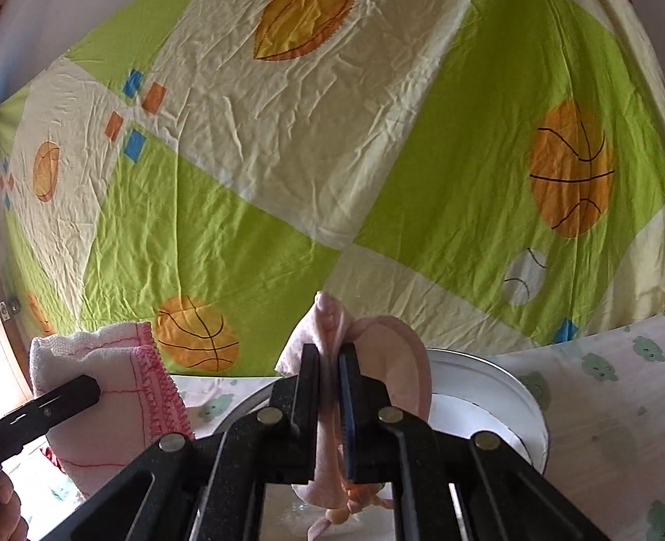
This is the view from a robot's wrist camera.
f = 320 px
Give the depth of the white basin at (501, 391) relative to the camera. Report lengths in centimetres.
Answer: 24.5 centimetres, roughly.
What's the distance from my viewpoint to the point at (210, 228)? Report lengths in centimetres.
Answer: Estimated at 37.0 centimetres.
between the point at (268, 245) and the point at (365, 83) which is further from camera
Answer: The more distant is the point at (268, 245).
If I drew a straight line from the point at (210, 228) to the white basin at (501, 391), how long would it be? Report lengths in centimetres.
Answer: 36.9 centimetres
whether the point at (558, 303) is farther from the viewer than the point at (184, 282)
Write 1 for yes and 0 for no.
Answer: 0
So how far away from us is the point at (449, 185) in this picture? Report lengths in centimetres.
Answer: I'd estimate 33.2 centimetres.
distance the point at (184, 282) and the point at (558, 303)
Report lengths in centimetres.
Answer: roughly 50.1 centimetres
Quick one: depth of the point at (378, 144)? Report lengths in centimetres.
Answer: Its depth is about 31.5 centimetres.
